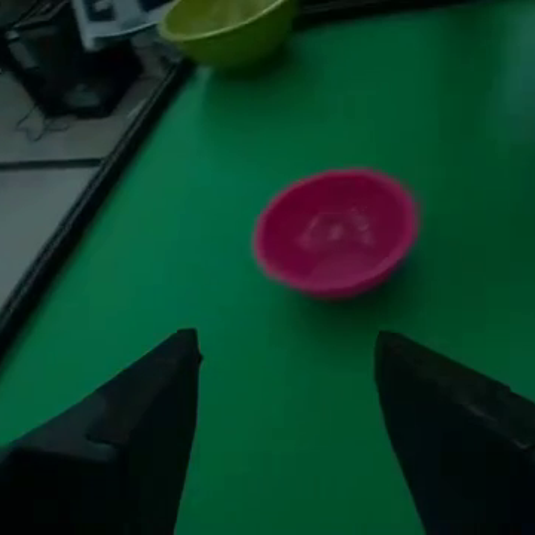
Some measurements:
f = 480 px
Q1. how far sideways is the pink bowl at pixel (335, 229) from the tool tip
(a) left: 57 mm
(b) right: 57 mm
A1. (b) right: 57 mm

Q2. 200 mm forward along the gripper axis — would that still leave it short of the pink bowl at pixel (335, 229)?
(a) Yes
(b) No
A2. (a) Yes

